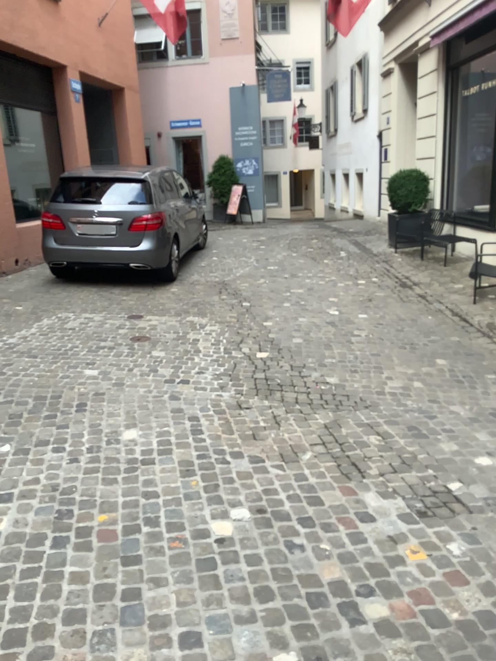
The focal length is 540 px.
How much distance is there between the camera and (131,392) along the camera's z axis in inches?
156

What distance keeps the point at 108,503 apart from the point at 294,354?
8.40ft

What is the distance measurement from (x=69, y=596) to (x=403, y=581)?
133cm

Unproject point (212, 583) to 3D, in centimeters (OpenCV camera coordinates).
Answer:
(-14, 104, 216)

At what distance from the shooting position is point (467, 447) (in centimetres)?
337

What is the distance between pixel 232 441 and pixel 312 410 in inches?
29.2

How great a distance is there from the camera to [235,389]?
13.4 ft

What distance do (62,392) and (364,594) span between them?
8.47ft

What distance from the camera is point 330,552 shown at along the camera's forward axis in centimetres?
239

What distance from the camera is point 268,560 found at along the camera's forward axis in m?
2.32

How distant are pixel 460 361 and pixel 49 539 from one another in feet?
12.4

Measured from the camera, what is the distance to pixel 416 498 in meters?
2.81

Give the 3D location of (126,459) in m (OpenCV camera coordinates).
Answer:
(-0.68, 0.77, 3.05)

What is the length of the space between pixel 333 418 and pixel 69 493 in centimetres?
180

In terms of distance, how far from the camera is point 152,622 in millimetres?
1967

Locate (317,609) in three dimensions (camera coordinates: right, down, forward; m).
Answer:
(0.27, 1.10, 2.08)

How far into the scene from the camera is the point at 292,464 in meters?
3.10

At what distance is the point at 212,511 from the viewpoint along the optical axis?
2623 millimetres
